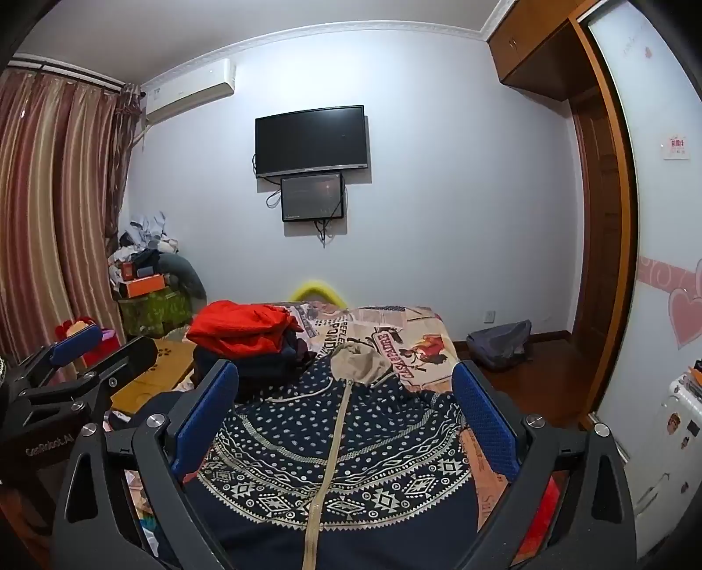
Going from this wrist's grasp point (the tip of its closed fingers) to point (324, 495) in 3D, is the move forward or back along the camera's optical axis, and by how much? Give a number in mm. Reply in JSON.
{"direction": "forward", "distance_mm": 139}

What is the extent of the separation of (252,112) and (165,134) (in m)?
0.833

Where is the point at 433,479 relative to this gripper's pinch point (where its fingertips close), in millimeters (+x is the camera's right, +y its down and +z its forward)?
(122, 217, 153)

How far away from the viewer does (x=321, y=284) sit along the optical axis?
1.778 metres

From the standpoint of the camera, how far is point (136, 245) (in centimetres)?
158.7

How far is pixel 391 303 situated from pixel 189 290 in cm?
144.6

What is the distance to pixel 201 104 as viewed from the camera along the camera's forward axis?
1.526m

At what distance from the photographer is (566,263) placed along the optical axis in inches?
61.63

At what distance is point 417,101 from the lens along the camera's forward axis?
142.4cm

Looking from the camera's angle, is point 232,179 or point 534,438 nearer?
point 534,438

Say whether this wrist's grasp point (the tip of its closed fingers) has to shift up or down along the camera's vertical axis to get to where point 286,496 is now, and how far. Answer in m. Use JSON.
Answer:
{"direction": "down", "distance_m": 0.231}

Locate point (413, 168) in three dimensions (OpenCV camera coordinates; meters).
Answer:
(0.453, -0.769, 1.543)

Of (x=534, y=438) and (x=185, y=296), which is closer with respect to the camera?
(x=534, y=438)

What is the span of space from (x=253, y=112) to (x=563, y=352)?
2.873 meters

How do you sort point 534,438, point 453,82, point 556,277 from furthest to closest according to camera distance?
point 556,277 > point 453,82 > point 534,438

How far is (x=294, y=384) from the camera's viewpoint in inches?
23.95

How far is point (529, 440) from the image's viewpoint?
2.53 inches

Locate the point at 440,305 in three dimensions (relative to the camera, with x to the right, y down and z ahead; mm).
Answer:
(667, 103, 1745)

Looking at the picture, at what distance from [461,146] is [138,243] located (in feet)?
7.890

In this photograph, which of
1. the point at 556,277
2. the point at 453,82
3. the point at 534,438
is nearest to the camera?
the point at 534,438

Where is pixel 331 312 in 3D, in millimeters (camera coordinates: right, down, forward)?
(-44, 86, 1070)

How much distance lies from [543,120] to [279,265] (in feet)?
7.584

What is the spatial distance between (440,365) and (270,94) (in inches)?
76.08

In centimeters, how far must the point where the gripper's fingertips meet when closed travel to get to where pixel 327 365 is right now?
58.1

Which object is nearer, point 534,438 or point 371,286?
point 534,438

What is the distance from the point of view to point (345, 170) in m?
1.583

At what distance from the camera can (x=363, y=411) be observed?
513 millimetres
